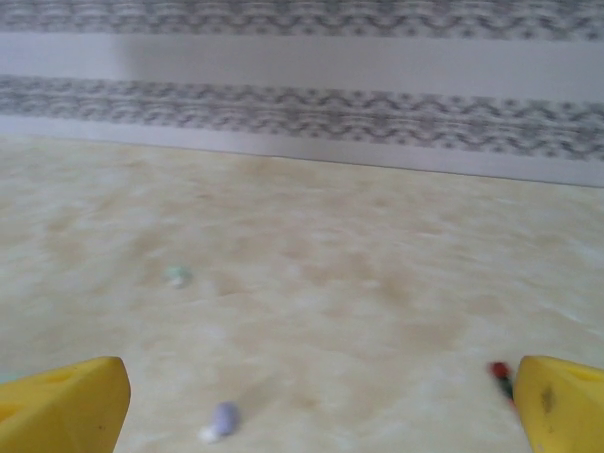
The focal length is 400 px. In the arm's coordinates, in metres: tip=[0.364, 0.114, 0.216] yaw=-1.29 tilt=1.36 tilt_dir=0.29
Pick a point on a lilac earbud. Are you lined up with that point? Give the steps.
Lilac earbud: at (225, 418)
Spot straight below the gripper: below the picture
Gap right in the picture ≈ -0.080 m
Gap up in the picture ≈ 0.086 m
Picture right, in the arm's axes = (cos(yaw), sin(yaw)) = (cos(-1.29), sin(-1.29)) = (0.277, -0.961)
Picture up, in the arm's axes = (-sin(yaw), cos(yaw)) = (0.961, 0.277)
Move = gap right · picture right + gap up · picture up = -0.080 · (0.277, -0.961) + 0.086 · (0.961, 0.277) = (0.060, 0.101) m
Goal = tip + move = (0.364, 0.114) + (0.060, 0.101) = (0.424, 0.215) m
Distance to move = √(0.060² + 0.101²) = 0.117 m
Lined up (within 0.02 m)? 0.117 ≥ 0.02, so no
